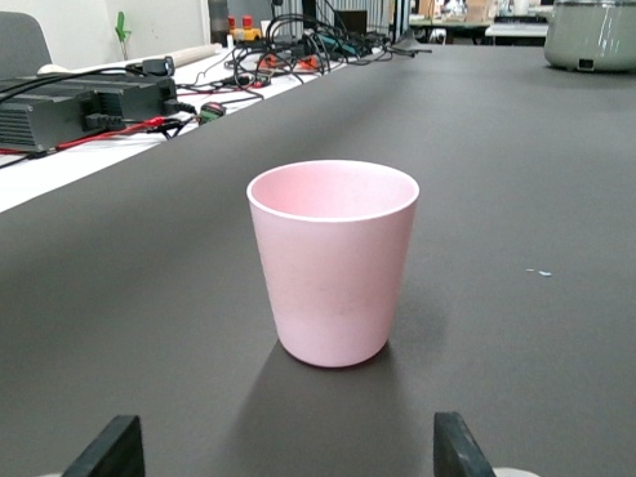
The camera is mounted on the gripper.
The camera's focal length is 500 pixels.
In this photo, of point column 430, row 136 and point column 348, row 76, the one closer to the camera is point column 430, row 136.
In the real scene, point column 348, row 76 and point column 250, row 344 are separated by 0.948 m, point to point.
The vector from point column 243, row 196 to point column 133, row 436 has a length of 0.317 m.
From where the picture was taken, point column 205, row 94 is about 0.962 m away.
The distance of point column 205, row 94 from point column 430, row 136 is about 0.507 m.
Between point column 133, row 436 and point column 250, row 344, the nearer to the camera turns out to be point column 133, row 436.
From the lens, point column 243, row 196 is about 0.445 m away.
